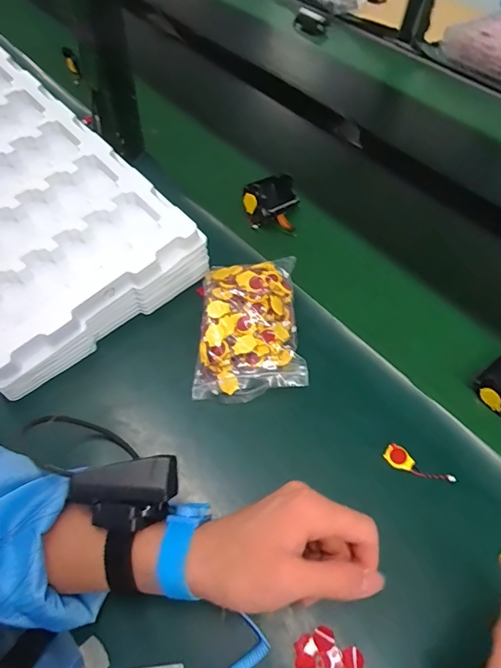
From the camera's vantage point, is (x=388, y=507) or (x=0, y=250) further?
(x=0, y=250)

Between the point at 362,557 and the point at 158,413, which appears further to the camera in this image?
the point at 158,413

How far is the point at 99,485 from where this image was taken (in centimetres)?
29.0

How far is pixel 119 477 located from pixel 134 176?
1.096 feet

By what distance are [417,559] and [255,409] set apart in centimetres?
18.3

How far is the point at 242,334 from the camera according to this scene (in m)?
0.430

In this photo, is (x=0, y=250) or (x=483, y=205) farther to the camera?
(x=483, y=205)

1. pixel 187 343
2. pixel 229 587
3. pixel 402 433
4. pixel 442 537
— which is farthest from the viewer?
pixel 187 343

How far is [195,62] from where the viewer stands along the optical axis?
0.957 meters

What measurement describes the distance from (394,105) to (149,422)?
92.0 cm

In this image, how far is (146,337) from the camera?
1.504 ft

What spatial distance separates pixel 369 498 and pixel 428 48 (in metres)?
0.905

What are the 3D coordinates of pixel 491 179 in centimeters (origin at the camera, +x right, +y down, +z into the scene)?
(54.5, -34.8, 96.8)

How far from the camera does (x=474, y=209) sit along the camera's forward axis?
695 mm

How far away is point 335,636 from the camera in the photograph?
32.2 centimetres

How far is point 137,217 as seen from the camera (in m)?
0.464

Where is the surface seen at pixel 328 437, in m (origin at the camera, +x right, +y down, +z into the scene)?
(0.074, 0.098, 0.405)

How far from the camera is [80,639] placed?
0.316 metres

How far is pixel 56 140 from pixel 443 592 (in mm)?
617

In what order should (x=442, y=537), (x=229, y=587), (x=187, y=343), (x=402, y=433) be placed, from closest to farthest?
(x=229, y=587)
(x=442, y=537)
(x=402, y=433)
(x=187, y=343)

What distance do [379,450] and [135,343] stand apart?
0.876ft

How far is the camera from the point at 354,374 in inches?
16.72

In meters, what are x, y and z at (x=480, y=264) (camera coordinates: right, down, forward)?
(0.386, -0.117, 0.719)
